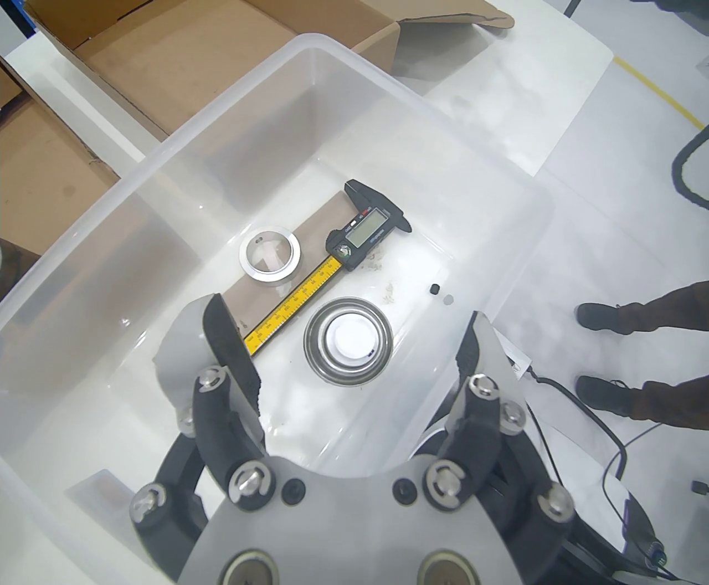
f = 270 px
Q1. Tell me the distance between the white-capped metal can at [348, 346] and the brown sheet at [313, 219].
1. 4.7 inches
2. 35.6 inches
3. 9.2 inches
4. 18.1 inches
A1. 1.

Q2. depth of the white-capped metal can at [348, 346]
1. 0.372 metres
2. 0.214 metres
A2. 2.

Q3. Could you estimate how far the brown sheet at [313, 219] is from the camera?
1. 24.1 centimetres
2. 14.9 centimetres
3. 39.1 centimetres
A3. 1.

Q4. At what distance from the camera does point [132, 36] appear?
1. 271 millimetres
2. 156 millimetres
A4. 1.

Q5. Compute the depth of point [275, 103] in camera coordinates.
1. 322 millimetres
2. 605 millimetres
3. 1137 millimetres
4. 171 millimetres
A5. 4.

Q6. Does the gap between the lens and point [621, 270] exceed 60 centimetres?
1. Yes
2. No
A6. 1.

